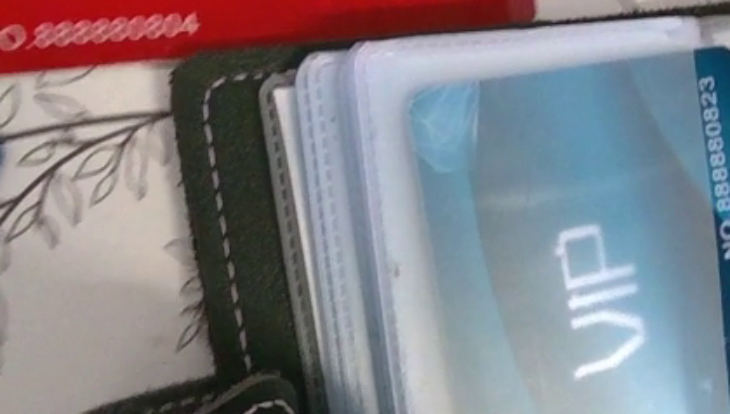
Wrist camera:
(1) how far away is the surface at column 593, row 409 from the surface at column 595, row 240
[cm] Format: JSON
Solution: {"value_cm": 2.3}
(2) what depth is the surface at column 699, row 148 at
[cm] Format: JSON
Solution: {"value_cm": 11.0}
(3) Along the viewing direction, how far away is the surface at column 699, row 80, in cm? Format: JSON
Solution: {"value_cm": 11.0}
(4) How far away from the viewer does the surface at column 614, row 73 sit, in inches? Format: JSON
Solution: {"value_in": 4.1}
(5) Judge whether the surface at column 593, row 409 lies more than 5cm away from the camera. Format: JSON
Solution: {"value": true}
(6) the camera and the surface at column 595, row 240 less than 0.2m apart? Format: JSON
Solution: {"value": true}
